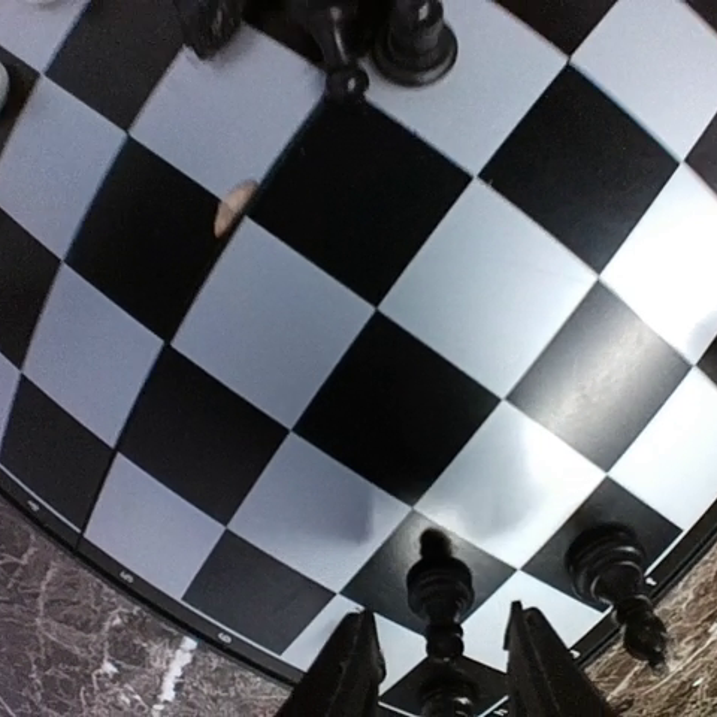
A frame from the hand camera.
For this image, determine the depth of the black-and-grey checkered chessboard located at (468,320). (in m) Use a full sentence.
Looking through the camera, the black-and-grey checkered chessboard located at (468,320) is about 0.100m away.
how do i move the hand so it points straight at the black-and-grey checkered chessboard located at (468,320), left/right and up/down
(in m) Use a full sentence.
The gripper is lined up with the black-and-grey checkered chessboard located at (468,320) once it moves 0.005m right and 0.053m up.
